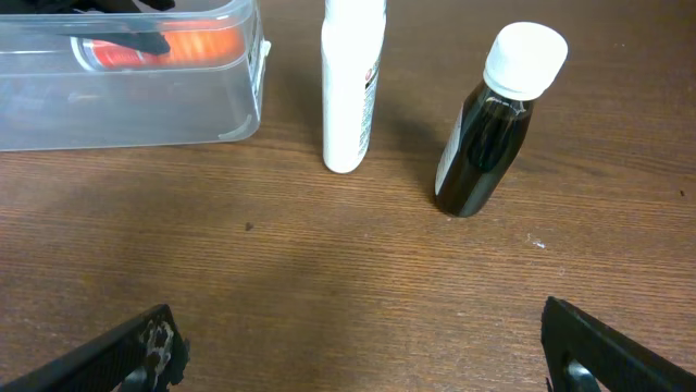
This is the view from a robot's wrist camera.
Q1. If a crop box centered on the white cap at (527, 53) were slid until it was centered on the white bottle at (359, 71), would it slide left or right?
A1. left

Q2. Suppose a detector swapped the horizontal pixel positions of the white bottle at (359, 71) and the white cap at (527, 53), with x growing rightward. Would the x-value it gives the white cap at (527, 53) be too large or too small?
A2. too small

